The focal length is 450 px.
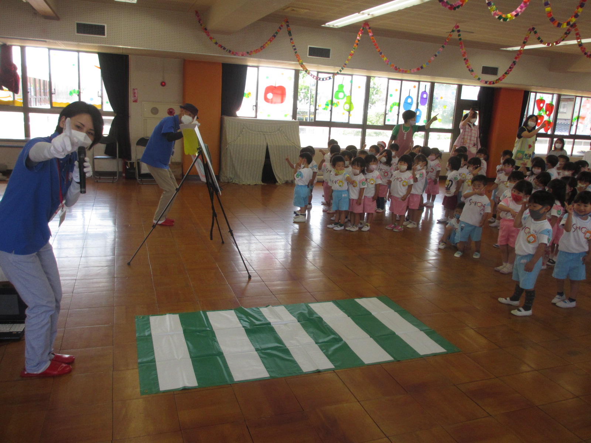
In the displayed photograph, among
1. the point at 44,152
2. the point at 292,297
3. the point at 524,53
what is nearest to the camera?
the point at 44,152

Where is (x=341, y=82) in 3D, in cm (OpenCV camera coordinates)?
(113, -341, 1102)

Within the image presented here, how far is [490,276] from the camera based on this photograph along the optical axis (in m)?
4.89

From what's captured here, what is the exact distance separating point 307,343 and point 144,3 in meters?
6.86

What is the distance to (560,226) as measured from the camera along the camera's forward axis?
16.4 ft

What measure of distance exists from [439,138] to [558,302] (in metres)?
8.88

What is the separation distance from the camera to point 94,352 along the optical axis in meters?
2.94

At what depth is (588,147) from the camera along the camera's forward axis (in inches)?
546

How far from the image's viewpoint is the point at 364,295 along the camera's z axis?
4137 millimetres

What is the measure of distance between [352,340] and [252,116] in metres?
7.98

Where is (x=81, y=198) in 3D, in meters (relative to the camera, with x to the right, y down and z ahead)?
(-3.49, -0.38, 7.37)

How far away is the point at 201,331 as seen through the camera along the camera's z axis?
3.28 metres

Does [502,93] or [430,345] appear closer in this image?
[430,345]

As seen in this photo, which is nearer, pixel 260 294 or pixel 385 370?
pixel 385 370

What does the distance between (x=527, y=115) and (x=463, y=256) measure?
9338 millimetres

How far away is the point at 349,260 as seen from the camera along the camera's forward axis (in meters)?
5.11

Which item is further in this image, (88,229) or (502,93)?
(502,93)

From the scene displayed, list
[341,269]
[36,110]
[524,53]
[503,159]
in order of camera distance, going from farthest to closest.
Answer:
[524,53], [36,110], [503,159], [341,269]

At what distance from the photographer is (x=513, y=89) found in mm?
12141

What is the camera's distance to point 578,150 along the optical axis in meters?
13.8

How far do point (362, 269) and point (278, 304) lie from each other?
4.41 feet

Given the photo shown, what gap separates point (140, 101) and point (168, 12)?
2.07m

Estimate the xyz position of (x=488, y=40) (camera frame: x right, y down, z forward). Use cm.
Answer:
(404, -379, 946)
